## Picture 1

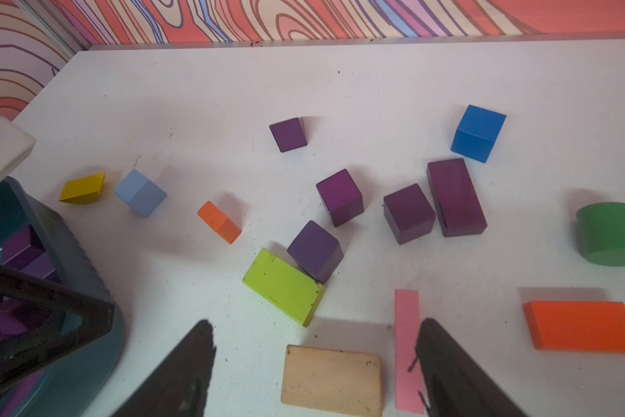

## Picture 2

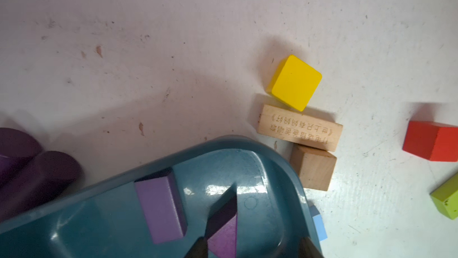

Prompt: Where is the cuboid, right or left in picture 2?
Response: Left.

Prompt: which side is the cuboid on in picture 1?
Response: Right.

